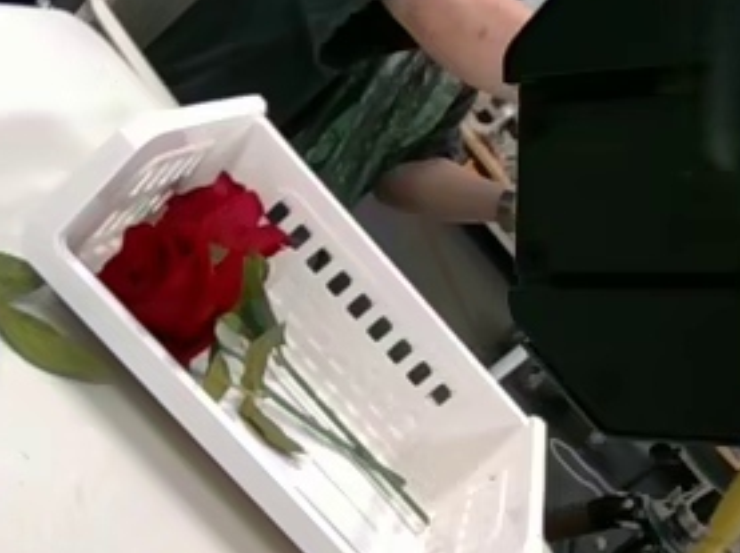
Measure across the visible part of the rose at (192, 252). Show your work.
Real size ≈ 7.1 cm
Edges: (158, 218), (239, 299)
Apparent size = sqrt((239 - 158)^2 + (299 - 218)^2) = 115 px
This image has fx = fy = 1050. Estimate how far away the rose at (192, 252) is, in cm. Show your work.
Depth = focal length * real size / apparent size = 1050 * 7.1 / 115 = 64.8 cm
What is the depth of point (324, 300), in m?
0.860
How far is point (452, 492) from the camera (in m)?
0.855
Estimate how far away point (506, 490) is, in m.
0.801
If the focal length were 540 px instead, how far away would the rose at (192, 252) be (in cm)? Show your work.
Depth = focal length * real size / apparent size = 540 * 7.1 / 115 = 33.3 cm
